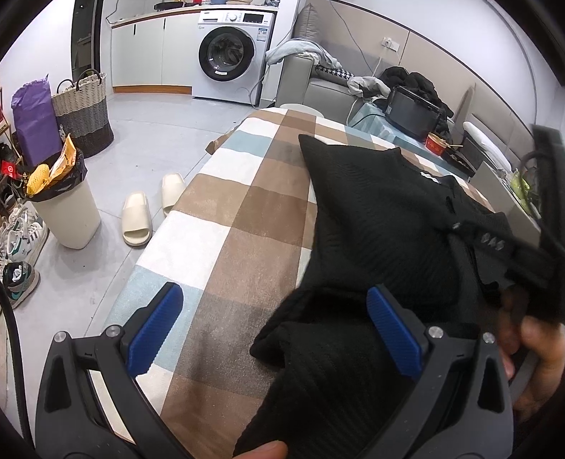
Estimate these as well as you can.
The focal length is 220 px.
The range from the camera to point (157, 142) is 46 in.
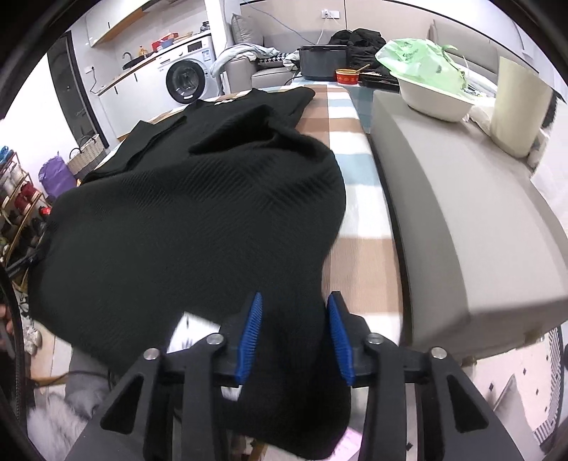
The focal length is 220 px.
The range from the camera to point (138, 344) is 5 in.
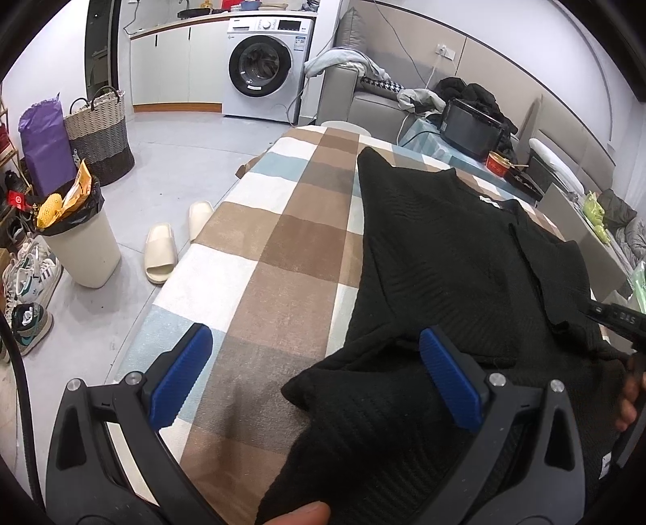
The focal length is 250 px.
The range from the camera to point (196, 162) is 50 in.
